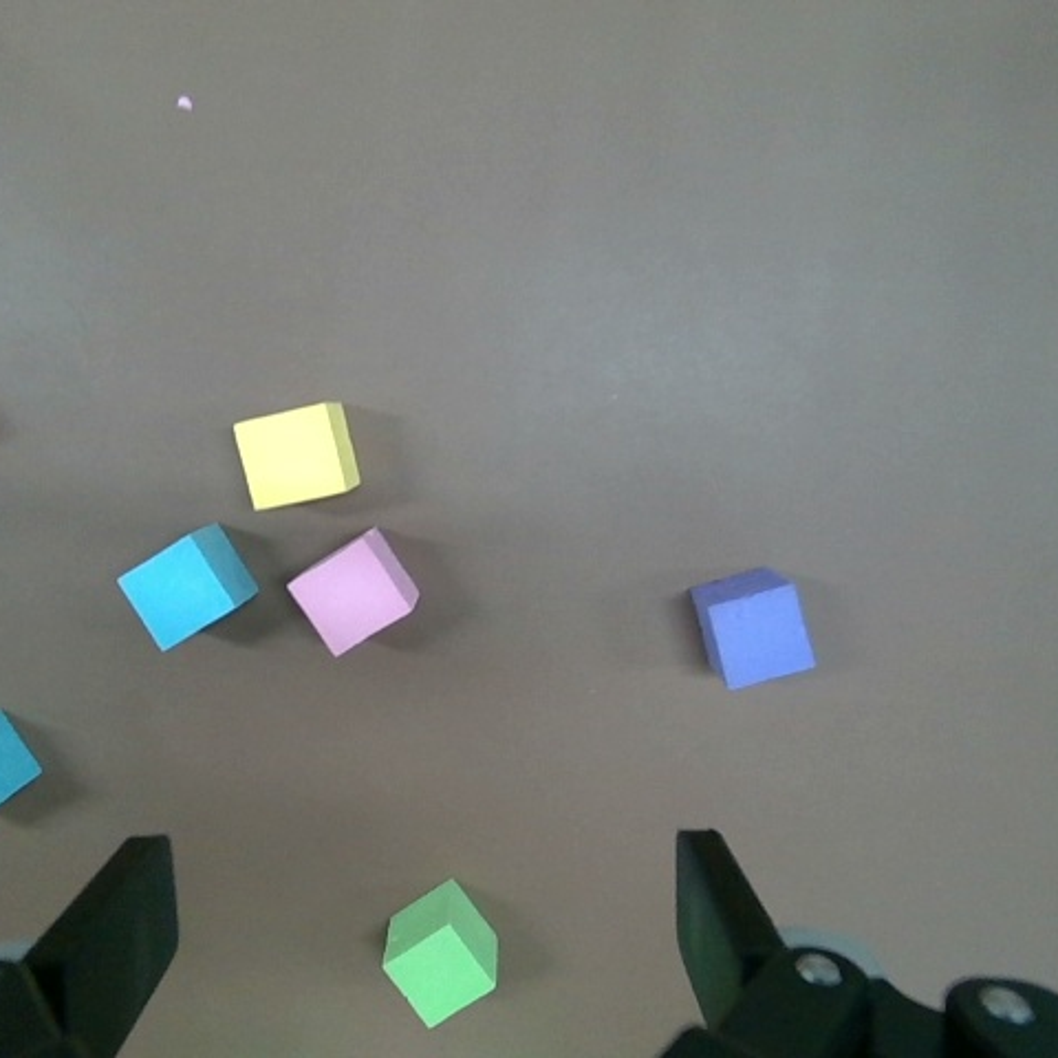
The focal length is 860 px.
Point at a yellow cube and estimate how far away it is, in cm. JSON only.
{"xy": [298, 457], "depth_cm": 55.1}
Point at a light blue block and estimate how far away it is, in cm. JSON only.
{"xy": [197, 583], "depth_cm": 56.7}
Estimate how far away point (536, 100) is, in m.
0.57
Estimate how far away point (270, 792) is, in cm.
64.9
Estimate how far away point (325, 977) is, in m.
0.67
